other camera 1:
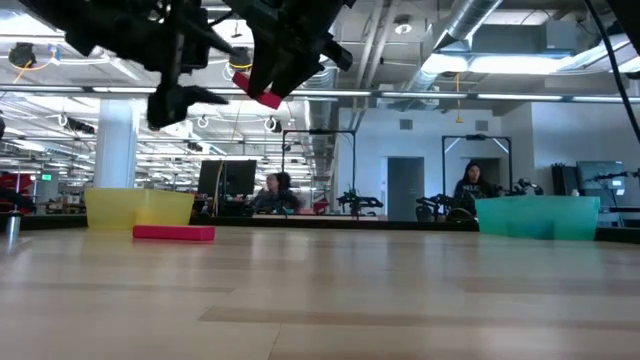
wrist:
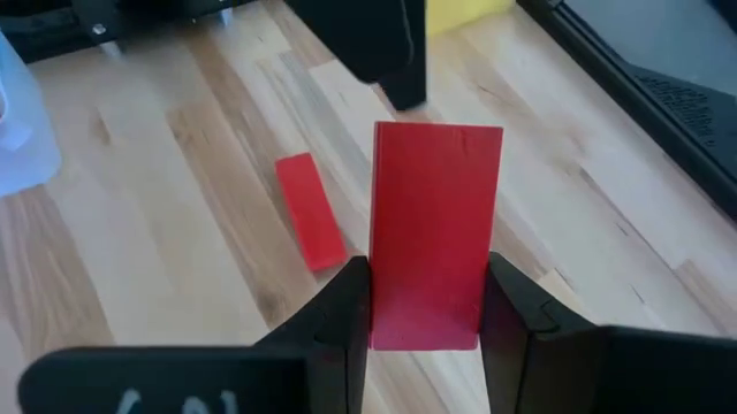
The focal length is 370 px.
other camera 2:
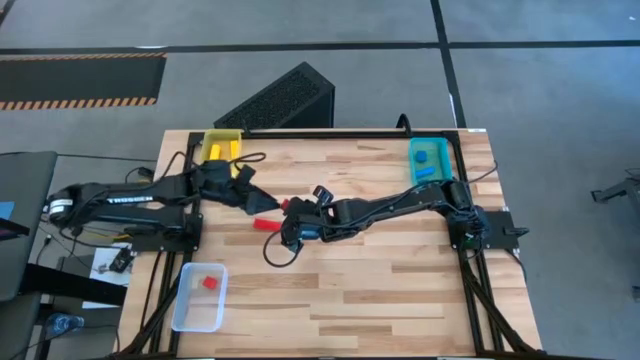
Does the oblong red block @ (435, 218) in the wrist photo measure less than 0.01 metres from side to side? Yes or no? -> no
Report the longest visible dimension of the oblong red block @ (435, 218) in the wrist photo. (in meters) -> 0.058 metres
